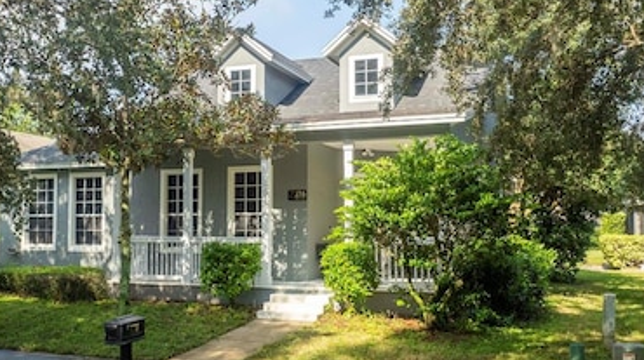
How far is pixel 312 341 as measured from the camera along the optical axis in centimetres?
998

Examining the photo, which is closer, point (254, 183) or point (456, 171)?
point (456, 171)

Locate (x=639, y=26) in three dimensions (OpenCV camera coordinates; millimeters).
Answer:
(3805, -1859, 8699)

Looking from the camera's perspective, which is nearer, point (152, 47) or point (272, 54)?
point (152, 47)

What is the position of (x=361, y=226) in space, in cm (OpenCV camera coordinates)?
(60, 75, 1072)

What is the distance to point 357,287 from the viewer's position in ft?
38.0

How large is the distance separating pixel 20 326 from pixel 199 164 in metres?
5.83

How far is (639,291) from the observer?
1639cm

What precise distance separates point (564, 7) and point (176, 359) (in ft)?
22.0

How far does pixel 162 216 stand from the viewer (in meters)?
15.1

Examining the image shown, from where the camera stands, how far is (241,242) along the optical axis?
551 inches

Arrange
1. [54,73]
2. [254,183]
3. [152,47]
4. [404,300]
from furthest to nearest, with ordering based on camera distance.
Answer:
[254,183] → [404,300] → [152,47] → [54,73]

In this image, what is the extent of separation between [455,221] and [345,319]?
259 cm

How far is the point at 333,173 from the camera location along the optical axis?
16.1 meters

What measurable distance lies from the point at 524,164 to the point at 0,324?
29.1ft

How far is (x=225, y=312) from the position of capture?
41.2 feet

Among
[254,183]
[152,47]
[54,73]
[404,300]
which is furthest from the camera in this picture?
[254,183]

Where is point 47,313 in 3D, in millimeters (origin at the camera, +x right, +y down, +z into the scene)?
(-5099, 2505, 11782)

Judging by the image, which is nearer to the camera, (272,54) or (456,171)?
(456,171)

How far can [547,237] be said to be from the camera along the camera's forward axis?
681 inches

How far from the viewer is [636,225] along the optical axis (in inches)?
1337

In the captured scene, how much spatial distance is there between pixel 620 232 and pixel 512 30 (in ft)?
84.5

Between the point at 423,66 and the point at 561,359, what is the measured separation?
4.17m
